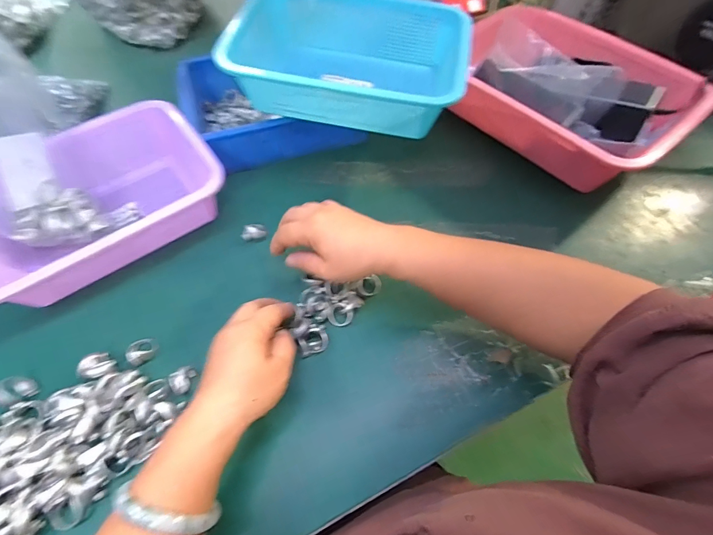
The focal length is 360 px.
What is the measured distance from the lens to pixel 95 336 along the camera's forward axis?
38.1cm

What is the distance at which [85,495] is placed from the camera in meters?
0.285

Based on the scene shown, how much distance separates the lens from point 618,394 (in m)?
0.246

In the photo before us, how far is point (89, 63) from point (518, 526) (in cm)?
93.8

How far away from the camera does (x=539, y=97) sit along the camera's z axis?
0.468m

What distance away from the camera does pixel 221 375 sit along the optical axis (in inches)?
10.79

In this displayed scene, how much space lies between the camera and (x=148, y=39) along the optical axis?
61.3 centimetres

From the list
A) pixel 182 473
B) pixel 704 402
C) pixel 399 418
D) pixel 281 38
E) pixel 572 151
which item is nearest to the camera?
pixel 704 402

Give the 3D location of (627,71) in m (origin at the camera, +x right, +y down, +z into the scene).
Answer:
(0.356, -0.257, 0.492)

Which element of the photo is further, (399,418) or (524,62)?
(524,62)

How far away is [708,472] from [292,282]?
342mm

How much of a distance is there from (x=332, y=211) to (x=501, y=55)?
374 millimetres

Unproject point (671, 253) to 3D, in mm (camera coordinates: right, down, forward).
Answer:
(367, -16, 433)

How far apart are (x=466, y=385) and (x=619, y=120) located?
0.439 m

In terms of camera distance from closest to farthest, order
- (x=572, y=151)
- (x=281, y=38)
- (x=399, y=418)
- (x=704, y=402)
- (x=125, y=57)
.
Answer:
(x=704, y=402) < (x=399, y=418) < (x=572, y=151) < (x=281, y=38) < (x=125, y=57)

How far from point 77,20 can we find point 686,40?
102.3cm

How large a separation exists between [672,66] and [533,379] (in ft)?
1.418

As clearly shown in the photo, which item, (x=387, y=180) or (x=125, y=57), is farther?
(x=125, y=57)

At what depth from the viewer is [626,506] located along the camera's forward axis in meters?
0.199

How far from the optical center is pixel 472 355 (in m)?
0.365

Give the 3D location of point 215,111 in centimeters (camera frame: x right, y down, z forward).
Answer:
(-21.3, -23.3, 53.9)

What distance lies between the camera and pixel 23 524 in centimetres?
27.0
